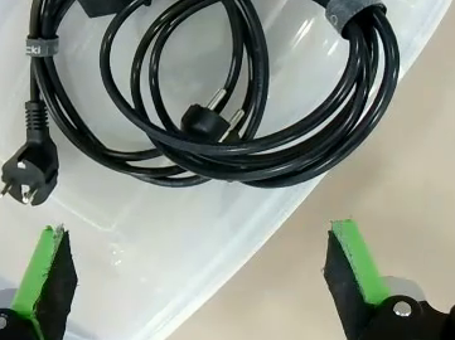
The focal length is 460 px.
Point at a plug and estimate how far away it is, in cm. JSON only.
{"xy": [29, 176], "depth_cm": 27.9}
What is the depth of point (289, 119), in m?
0.305
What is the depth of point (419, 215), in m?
0.321
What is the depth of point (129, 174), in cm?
29.3
